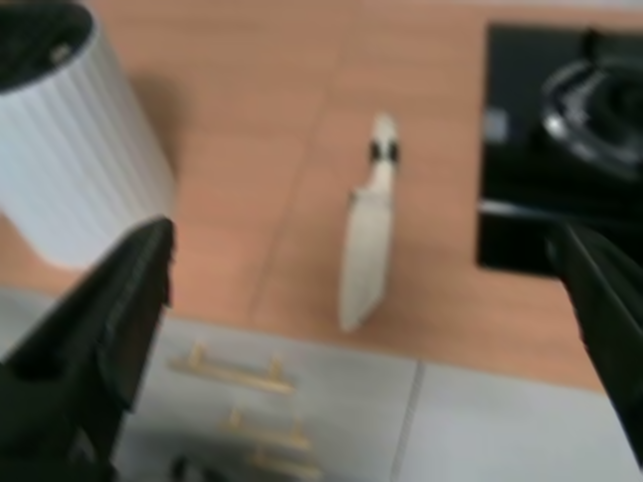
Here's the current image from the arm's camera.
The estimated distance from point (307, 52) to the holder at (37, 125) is 39 centimetres.
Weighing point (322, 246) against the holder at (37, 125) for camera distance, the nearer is the holder at (37, 125).
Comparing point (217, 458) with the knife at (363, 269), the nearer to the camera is the knife at (363, 269).
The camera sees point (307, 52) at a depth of 67 centimetres.
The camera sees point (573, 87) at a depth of 59 centimetres.
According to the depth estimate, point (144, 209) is 49 centimetres from the camera.
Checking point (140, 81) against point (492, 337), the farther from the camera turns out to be point (140, 81).
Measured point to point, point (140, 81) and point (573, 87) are 54 centimetres apart.
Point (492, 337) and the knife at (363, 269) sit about 13 centimetres from each other.
